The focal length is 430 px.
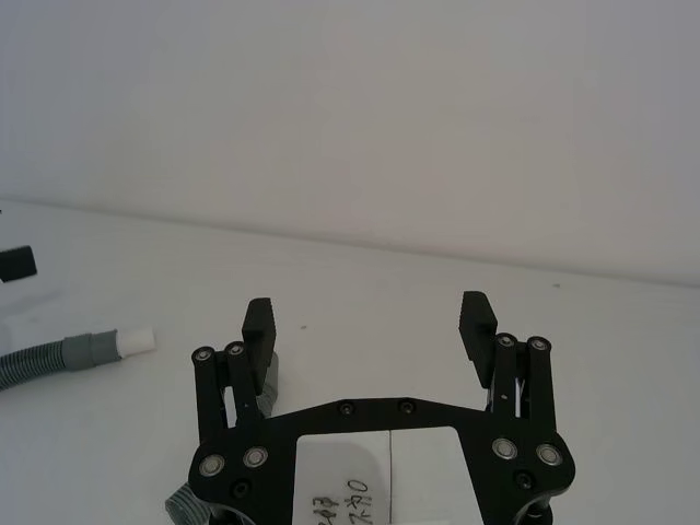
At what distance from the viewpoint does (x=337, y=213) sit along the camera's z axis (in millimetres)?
492

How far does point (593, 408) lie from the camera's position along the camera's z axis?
31.7 centimetres

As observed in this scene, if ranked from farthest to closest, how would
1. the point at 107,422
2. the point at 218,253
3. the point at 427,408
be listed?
1. the point at 218,253
2. the point at 107,422
3. the point at 427,408

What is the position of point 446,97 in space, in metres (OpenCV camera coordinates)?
(0.089, -0.155, 0.403)

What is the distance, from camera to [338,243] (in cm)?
50.1

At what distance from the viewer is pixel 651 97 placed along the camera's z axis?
37.4 centimetres

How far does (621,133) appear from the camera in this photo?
39.4cm

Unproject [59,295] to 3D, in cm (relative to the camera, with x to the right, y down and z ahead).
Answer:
(-27.2, 3.1, 39.5)

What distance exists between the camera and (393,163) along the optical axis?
1.470ft

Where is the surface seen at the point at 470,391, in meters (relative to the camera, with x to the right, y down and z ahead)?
(0.090, 0.098, 0.327)

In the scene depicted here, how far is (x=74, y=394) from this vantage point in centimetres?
30.8

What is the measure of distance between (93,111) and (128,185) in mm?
90

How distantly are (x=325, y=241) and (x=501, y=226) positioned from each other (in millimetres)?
196

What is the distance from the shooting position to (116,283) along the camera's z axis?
416mm

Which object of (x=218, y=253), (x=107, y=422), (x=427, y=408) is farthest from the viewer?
(x=218, y=253)

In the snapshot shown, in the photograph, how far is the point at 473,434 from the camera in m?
0.112

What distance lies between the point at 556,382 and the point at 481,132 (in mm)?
236

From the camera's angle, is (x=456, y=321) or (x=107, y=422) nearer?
(x=107, y=422)

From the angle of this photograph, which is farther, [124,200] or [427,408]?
[124,200]

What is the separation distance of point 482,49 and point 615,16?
0.104 metres

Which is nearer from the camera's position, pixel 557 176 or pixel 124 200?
pixel 557 176

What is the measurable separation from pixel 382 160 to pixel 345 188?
5.3 cm

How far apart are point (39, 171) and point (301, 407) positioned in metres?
0.477
